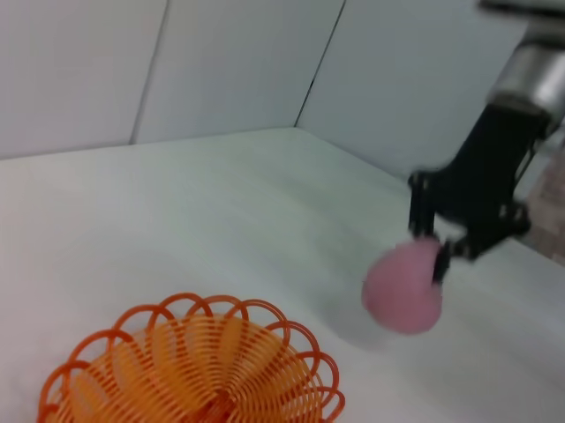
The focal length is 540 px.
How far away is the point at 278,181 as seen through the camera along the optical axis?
687 millimetres

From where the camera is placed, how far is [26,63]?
45.3 centimetres

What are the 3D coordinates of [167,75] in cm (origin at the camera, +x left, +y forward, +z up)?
(12.1, 59.8, 15.4)

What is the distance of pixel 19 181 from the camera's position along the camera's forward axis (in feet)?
1.561

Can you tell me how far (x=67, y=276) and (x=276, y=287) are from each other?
0.174 meters

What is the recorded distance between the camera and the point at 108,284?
39.8 cm

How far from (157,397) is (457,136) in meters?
0.643

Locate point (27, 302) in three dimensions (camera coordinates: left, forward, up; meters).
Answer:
(0.162, 0.355, -0.058)

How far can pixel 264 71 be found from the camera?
75.1 cm

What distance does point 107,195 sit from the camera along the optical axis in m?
0.509

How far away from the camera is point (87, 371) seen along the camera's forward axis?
0.983 ft

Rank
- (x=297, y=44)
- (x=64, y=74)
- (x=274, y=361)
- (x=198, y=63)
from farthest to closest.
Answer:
(x=297, y=44), (x=198, y=63), (x=64, y=74), (x=274, y=361)

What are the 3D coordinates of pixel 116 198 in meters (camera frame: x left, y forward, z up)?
(0.151, 0.508, 0.014)

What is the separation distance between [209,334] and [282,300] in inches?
4.15

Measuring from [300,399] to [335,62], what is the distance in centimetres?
64.0

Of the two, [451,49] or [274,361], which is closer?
[274,361]

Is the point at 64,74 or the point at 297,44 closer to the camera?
the point at 64,74

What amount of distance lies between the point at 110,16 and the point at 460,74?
0.509 metres

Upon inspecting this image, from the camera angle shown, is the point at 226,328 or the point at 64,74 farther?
the point at 64,74

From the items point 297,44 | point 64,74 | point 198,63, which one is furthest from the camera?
point 297,44

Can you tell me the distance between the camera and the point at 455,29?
0.770 m

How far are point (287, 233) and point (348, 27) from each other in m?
0.424

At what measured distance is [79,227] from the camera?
1.470ft
